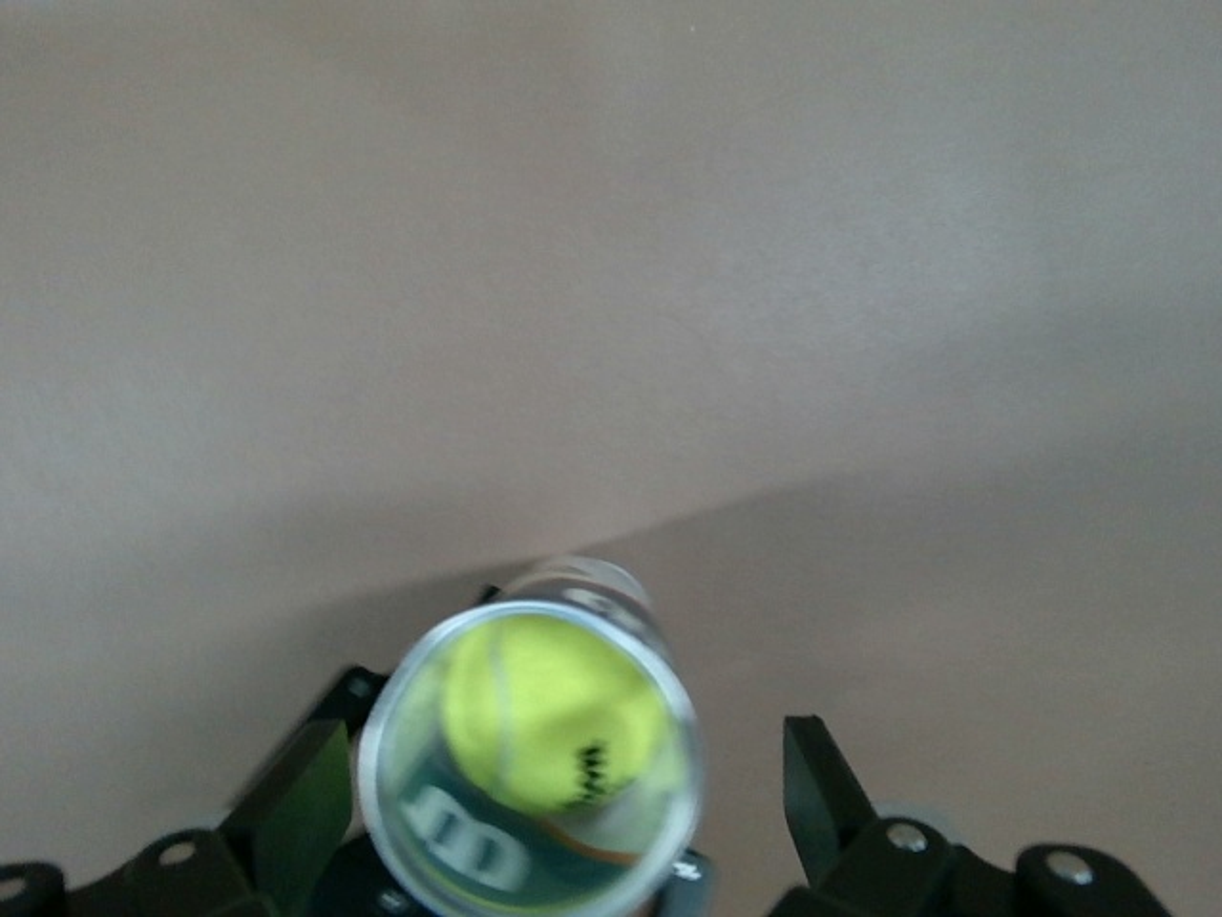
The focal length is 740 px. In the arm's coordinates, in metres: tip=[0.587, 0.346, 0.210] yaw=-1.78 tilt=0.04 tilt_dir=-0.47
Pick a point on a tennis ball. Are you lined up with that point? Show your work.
Tennis ball: at (545, 717)
Where the gripper would land: (572, 674)
Error right in the picture ≈ -0.008 m
Error up in the picture ≈ -0.012 m
Picture right, in the arm's axes = (cos(yaw), sin(yaw)) = (cos(-1.78), sin(-1.78)) = (-0.208, -0.978)
Picture up, in the arm's axes = (-sin(yaw), cos(yaw)) = (0.978, -0.208)
Move = error right × picture right + error up × picture up = -0.008 × (-0.208, -0.978) + (-0.012) × (0.978, -0.208) = (-0.010, 0.010) m
Goal = tip + move = (0.587, 0.346) + (-0.010, 0.010) = (0.577, 0.356) m
Distance to move = √((-0.010)² + 0.010²) = 0.014 m
Lined up (within 0.02 m)? 0.014 < 0.02, so yes
